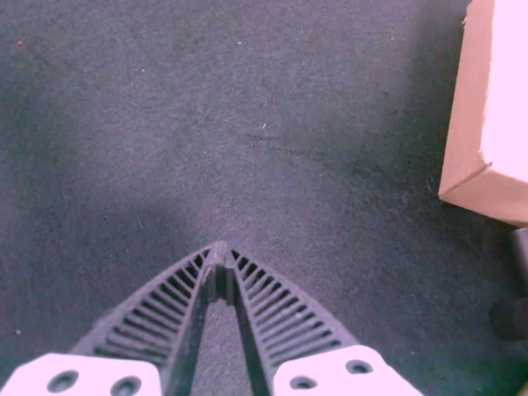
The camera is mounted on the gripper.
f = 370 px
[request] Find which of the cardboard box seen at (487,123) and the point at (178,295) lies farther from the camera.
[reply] The cardboard box seen at (487,123).
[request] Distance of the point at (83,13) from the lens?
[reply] 21.5 centimeters.
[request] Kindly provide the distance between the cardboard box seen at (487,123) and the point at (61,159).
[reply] 19.1 centimeters.
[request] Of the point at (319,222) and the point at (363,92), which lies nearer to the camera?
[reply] The point at (319,222).
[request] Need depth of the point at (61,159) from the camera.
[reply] 18.0 centimeters.
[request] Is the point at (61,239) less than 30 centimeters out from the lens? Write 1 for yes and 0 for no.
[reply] 1
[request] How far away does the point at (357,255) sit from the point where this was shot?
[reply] 17.5 centimeters.
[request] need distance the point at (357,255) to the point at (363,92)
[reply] 9.5 centimeters.
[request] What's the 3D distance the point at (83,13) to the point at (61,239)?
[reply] 13.3 centimeters.
